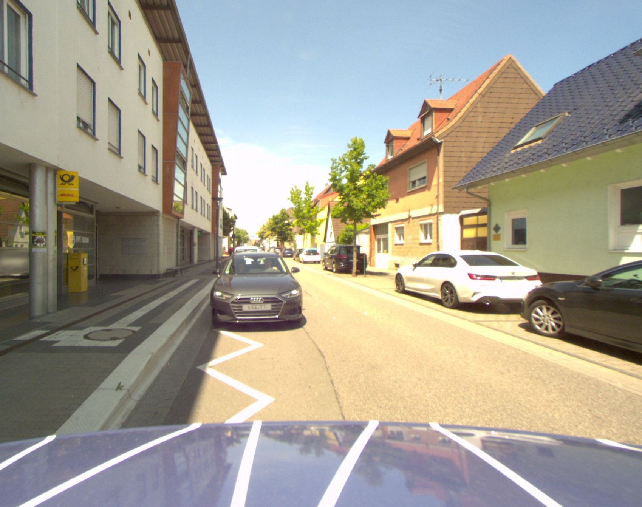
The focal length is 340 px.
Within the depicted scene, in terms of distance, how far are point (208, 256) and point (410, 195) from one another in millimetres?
20962

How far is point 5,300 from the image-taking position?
252 inches

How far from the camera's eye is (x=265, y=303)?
19.8ft

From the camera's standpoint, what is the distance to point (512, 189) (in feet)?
46.3

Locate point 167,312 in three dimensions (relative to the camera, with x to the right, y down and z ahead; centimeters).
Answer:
(-360, 138, 750)

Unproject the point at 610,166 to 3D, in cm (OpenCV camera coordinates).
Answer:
(752, -235, 1079)

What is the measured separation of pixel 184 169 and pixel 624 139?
16143mm

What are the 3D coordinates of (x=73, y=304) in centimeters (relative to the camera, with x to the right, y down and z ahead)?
(-734, 153, 905)

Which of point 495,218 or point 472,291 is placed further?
point 495,218

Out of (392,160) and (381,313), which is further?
(392,160)

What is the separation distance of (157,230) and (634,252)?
1554cm

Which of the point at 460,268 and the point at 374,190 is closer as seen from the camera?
the point at 460,268

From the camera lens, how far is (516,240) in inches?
568

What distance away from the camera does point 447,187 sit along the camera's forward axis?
18.2m

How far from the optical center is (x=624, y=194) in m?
10.8

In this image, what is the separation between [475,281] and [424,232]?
40.3 ft

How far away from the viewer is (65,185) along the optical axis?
629cm

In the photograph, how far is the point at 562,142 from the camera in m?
11.8

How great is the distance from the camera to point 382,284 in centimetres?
1586

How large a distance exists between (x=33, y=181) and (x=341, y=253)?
53.0 feet

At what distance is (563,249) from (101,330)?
1306cm

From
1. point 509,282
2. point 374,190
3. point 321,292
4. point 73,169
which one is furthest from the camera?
point 374,190

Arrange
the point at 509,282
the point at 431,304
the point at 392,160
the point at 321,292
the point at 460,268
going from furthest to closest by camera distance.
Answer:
the point at 392,160, the point at 321,292, the point at 431,304, the point at 460,268, the point at 509,282
